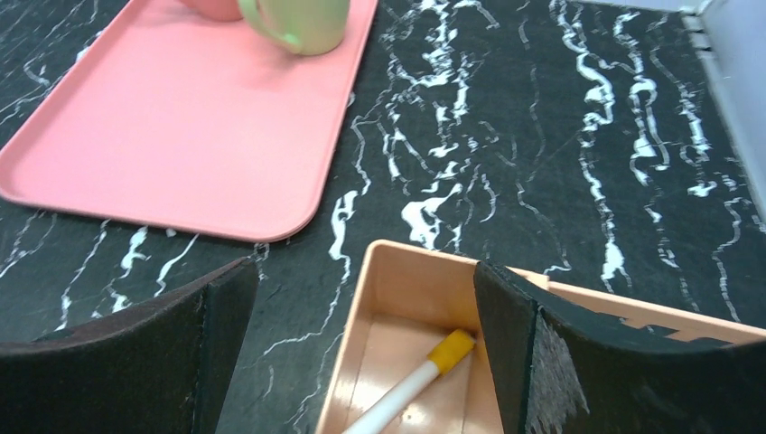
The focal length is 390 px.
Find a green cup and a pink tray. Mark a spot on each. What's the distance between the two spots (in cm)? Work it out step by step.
Green cup: pixel (302, 24), depth ≈ 30.4 cm
Pink tray: pixel (179, 136), depth ≈ 28.9 cm
Difference across the image ≈ 12.6 cm
Depth difference = 30.4 - 28.9 = 1.5 cm
Total distance = √(difference across the image² + depth difference²) = √(12.6² + 1.5²) = 12.7 cm
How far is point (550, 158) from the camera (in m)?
0.29
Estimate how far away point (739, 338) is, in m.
0.15
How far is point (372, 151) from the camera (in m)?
0.29
